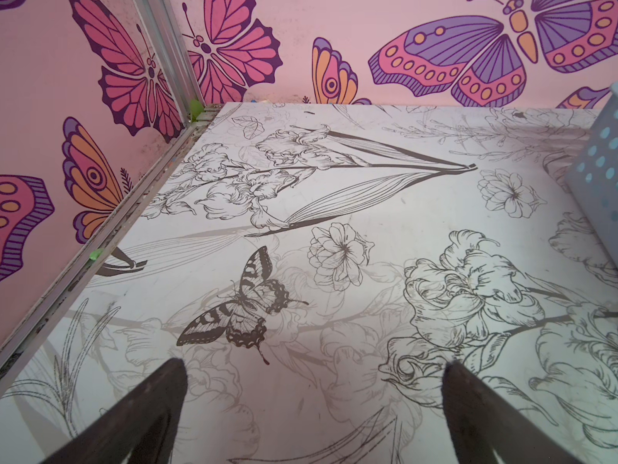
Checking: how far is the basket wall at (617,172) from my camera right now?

185 millimeters

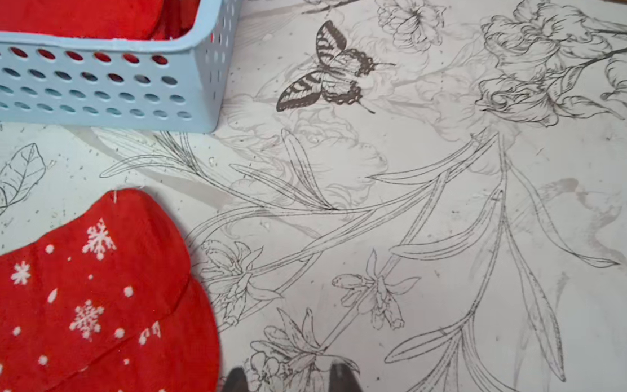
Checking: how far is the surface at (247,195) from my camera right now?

230 millimeters

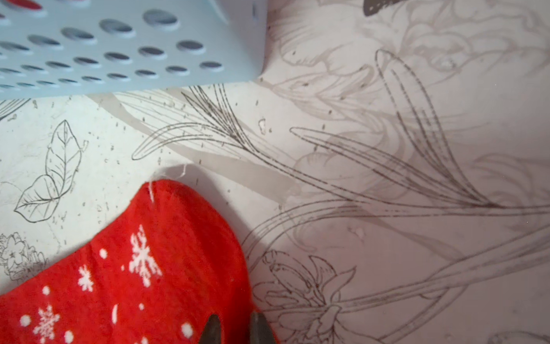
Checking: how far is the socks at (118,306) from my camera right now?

107 millimeters

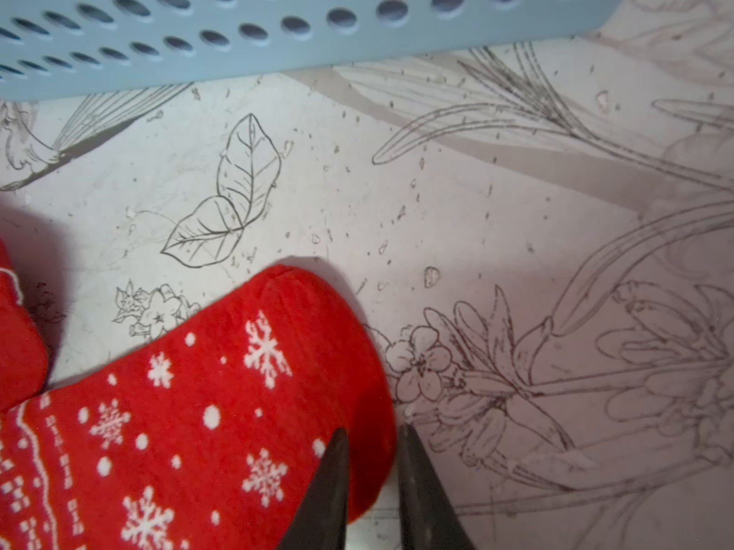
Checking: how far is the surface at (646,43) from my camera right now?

87 millimeters

